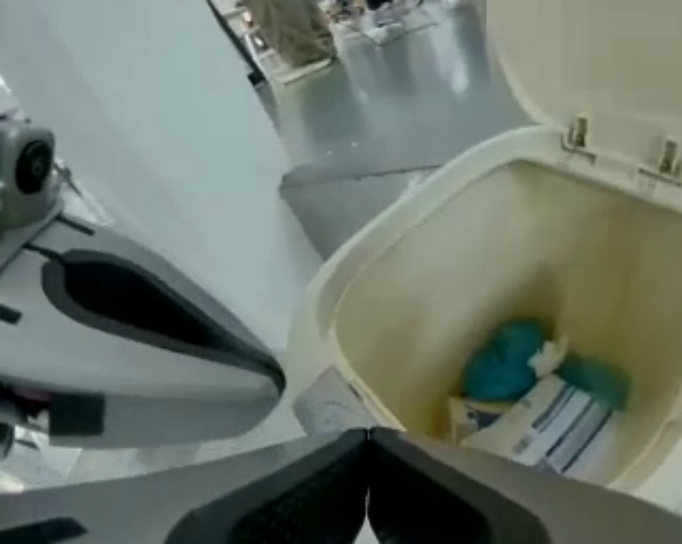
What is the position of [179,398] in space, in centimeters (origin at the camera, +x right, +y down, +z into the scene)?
(-4.8, 3.7, 8.7)

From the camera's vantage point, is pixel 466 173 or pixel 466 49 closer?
pixel 466 173

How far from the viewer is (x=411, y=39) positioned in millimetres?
1205

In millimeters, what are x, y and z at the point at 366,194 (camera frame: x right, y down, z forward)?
(39, -122, 495)

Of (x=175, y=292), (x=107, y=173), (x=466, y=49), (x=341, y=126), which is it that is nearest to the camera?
(x=175, y=292)

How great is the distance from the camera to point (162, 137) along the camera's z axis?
396 mm

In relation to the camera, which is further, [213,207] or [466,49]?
[466,49]

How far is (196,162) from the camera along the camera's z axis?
1.451 ft

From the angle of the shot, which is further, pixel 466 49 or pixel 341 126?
pixel 466 49

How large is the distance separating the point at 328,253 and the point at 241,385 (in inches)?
21.82

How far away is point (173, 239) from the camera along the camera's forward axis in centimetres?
43.2

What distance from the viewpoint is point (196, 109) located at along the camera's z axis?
42.8cm

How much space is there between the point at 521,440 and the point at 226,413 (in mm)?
323

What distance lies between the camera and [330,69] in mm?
1288

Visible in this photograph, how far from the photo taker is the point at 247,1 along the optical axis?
3.734 feet

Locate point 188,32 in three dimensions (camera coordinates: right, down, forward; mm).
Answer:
(-235, -350, 391)

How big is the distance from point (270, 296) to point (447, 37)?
46.48 inches

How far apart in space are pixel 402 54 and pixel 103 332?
1.29 m

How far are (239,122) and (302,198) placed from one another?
16.8 cm

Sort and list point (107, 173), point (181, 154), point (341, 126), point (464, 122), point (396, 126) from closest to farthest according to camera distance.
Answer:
point (107, 173), point (181, 154), point (464, 122), point (396, 126), point (341, 126)

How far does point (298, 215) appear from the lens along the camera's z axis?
60.0 cm

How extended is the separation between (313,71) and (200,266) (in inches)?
51.69

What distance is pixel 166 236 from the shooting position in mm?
423
